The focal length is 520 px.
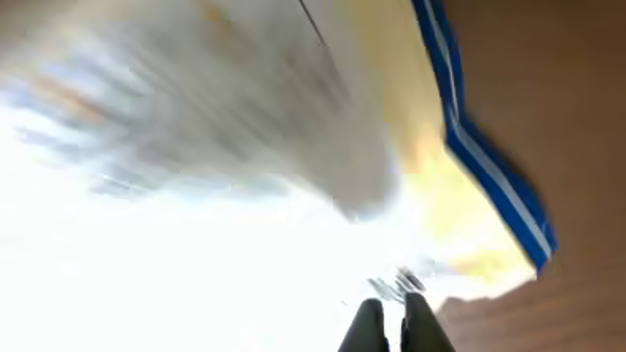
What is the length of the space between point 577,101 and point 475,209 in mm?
46

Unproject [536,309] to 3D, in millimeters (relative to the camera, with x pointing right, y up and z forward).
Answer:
(79, -47, 176)

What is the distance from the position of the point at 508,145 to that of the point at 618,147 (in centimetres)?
3.8

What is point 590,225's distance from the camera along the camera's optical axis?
0.543 feet

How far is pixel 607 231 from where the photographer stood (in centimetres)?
16.7

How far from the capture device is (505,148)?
0.155 metres

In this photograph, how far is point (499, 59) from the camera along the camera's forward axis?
14.5 cm

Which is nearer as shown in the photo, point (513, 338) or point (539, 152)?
point (539, 152)

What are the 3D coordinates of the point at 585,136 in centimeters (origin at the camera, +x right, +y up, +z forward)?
(8.7, 1.3, 15.4)

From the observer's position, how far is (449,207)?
15.8cm

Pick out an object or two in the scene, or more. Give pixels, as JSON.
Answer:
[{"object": "packet", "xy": [115, 188]}]

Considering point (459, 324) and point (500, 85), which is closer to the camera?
point (500, 85)

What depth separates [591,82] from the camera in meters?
0.148

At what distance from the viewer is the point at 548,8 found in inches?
5.54

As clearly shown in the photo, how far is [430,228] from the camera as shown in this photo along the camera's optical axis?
0.159 m

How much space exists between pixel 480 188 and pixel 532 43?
0.047m

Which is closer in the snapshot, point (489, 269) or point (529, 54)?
point (529, 54)

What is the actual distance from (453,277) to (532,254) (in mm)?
29
